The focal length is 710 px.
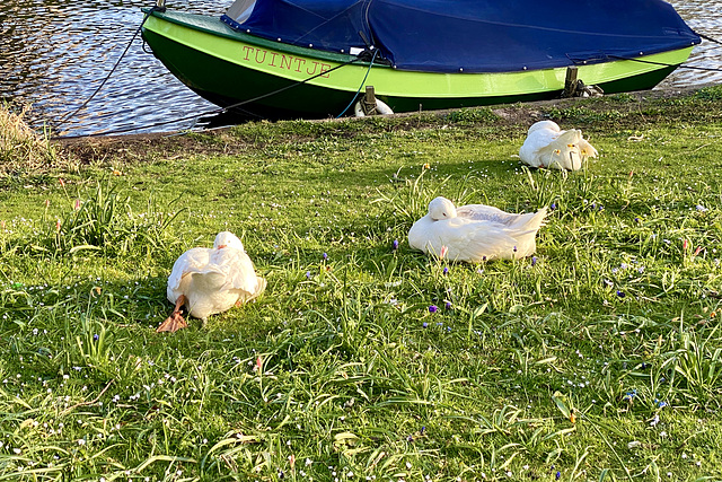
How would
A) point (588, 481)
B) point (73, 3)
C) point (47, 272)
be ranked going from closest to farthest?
point (588, 481) → point (47, 272) → point (73, 3)

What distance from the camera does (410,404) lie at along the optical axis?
3529 mm

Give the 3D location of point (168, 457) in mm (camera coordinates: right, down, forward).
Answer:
(-844, 950, 3096)

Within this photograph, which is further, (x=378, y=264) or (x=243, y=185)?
(x=243, y=185)

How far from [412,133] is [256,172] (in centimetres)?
225

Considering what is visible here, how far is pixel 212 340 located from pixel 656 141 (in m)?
5.81

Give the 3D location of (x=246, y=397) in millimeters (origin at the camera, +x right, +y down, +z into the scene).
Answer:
(-572, 784, 3527)

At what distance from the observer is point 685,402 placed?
352 centimetres

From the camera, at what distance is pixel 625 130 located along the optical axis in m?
8.51

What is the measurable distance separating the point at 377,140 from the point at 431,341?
15.7ft

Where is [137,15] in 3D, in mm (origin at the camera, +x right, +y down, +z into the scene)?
(-6521, -6571, 20547)

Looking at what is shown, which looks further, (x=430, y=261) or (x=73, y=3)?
(x=73, y=3)

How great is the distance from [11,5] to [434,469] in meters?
22.2

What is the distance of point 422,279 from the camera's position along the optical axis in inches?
184

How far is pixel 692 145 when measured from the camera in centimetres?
757

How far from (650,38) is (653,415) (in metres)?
10.6

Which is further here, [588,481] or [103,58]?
[103,58]

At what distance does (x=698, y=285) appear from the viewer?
14.8ft

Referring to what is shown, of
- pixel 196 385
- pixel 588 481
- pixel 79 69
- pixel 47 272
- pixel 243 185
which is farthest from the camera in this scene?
pixel 79 69

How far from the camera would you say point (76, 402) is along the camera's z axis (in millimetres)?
3471

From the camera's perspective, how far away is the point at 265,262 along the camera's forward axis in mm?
4965

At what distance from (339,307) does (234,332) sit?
637 millimetres

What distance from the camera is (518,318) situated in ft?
13.7
